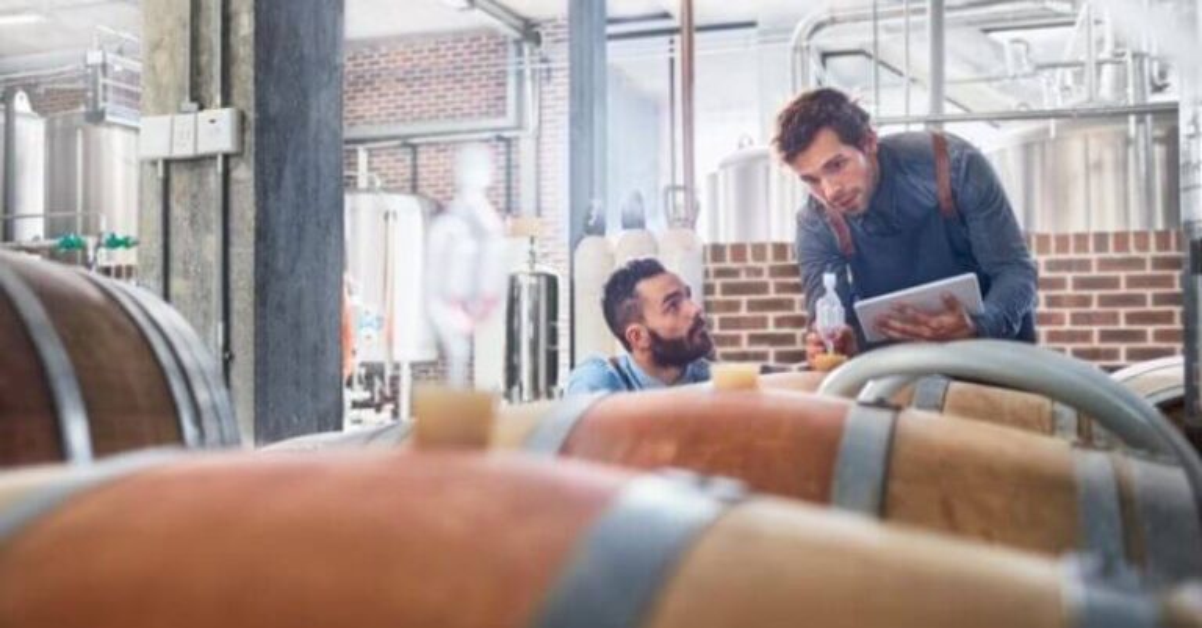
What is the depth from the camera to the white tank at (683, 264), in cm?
622.3
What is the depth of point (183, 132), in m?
3.689
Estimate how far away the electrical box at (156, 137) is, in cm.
370.7
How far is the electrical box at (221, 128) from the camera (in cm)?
363.5
